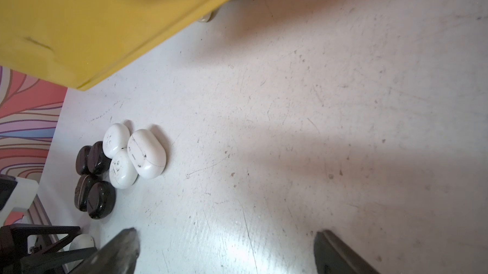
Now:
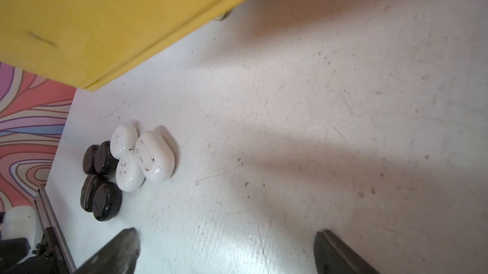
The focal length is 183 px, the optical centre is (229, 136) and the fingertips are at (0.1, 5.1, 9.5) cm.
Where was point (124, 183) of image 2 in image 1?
[117, 181]
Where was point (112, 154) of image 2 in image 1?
[105, 154]
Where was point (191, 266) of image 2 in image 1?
[184, 254]
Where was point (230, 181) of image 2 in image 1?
[218, 173]
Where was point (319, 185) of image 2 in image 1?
[295, 171]
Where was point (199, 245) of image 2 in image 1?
[191, 233]
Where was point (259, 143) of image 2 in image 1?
[244, 136]
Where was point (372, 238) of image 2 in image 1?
[340, 214]
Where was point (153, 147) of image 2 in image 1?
[145, 144]
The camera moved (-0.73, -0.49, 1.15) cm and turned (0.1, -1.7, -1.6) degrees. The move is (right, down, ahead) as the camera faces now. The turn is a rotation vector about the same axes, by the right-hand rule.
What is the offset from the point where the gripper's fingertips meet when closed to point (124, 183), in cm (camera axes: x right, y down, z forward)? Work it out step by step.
In image 1: (117, 181)
Lens distortion: small
Without the rotation = (117, 181) rotated by (-0.1, 1.7, 1.6) degrees = (123, 178)
Shift in y = 178 - 183 = -5 px, too small to triangulate
Estimated depth ≈ 22.2 cm
Right of the camera ≈ -12.7 cm
Down from the camera ≈ 5.3 cm
From the fingertips = (right, down, depth) - fingertips = (-12.7, 5.3, 22.2) - (0.1, 5.1, 9.5) = (-12.8, 0.2, 12.7) cm
Between the fingers? no
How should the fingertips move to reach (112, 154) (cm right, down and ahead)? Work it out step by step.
In image 1: (105, 154)
Lens distortion: small
Without the rotation = (105, 154) rotated by (-0.1, 1.7, 1.6) degrees = (112, 151)
Shift in y = 151 - 154 = -3 px, too small to triangulate
Estimated depth ≈ 25.9 cm
Right of the camera ≈ -16.5 cm
Down from the camera ≈ 2.4 cm
From the fingertips = (right, down, depth) - fingertips = (-16.5, 2.4, 25.9) - (0.1, 5.1, 9.5) = (-16.6, -2.7, 16.4) cm
Between the fingers? no
